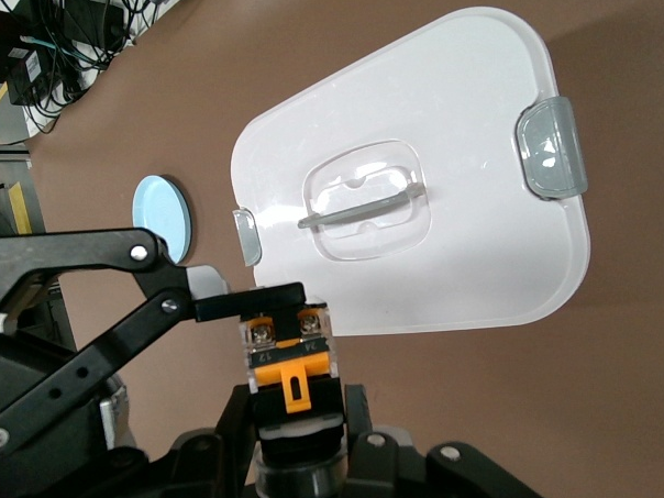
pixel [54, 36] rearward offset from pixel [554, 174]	634 millimeters
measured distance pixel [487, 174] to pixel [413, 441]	402 millimeters
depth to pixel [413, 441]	563 millimeters
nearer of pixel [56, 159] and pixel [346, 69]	pixel [346, 69]
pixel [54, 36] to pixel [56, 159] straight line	303 millimeters
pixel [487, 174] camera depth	307 millimeters
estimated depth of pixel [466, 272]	330 millimeters
